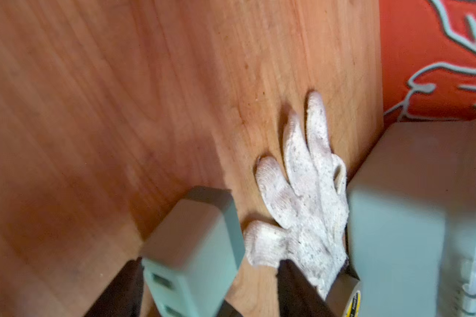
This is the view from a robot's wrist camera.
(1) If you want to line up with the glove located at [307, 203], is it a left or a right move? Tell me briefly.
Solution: Right for the glove located at [307, 203].
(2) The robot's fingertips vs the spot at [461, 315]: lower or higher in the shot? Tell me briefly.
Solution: The robot's fingertips are higher in the shot.
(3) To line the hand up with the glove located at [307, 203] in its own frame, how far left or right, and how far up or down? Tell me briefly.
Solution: Go 8.6 cm to the right and 5.8 cm down.
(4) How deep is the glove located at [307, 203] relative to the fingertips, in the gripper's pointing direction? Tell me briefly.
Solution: Roughly 10.0 cm.
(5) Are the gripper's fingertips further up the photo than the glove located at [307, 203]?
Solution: No.
